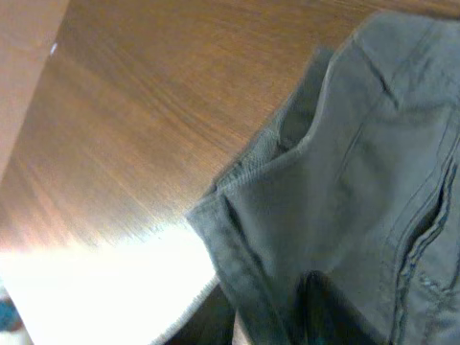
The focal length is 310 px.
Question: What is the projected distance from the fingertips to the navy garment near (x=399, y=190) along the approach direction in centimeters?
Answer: 13.2

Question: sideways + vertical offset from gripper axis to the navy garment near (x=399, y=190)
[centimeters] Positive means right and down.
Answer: 9.5, 3.7

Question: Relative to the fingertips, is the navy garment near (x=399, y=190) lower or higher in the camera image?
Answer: higher

